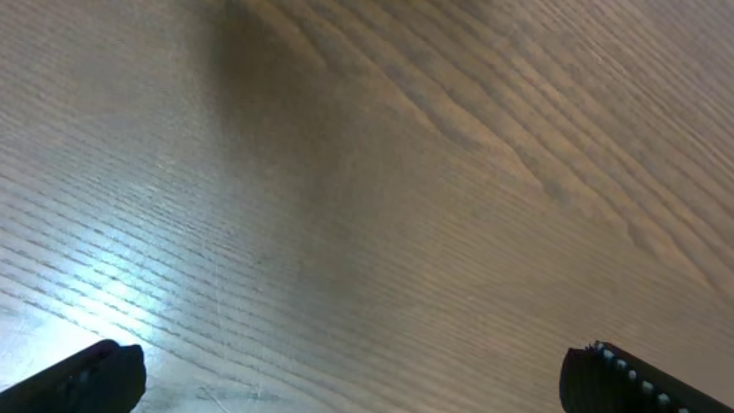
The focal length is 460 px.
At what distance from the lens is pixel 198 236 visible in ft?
0.80

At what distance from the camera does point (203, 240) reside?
0.804 ft

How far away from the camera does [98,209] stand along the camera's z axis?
22.8 centimetres

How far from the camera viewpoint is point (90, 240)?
229mm

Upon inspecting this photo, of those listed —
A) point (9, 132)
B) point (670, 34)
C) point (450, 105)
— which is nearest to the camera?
point (9, 132)

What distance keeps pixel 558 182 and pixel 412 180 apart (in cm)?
10.5

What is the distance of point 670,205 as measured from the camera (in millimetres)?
341

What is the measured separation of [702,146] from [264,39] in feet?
1.05

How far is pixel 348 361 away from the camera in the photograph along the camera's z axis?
11.07 inches

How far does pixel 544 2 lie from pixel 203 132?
8.57 inches

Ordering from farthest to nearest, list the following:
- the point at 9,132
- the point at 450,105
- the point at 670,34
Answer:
the point at 670,34
the point at 450,105
the point at 9,132

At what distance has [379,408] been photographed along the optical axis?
29.3cm

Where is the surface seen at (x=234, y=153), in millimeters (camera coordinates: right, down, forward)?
(-70, -28, 244)

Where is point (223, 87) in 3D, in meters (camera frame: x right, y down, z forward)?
(-0.074, -0.062, 0.237)

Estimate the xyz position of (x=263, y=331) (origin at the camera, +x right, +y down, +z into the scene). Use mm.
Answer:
(-60, 71, 263)

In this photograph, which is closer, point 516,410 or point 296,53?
point 296,53

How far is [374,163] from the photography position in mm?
268

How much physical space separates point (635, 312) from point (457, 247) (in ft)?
0.53

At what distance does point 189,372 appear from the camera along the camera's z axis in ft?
0.83

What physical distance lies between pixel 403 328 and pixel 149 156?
0.18 m

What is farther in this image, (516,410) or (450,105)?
(516,410)

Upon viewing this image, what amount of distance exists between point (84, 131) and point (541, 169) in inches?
10.42

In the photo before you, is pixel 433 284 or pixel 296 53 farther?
pixel 433 284
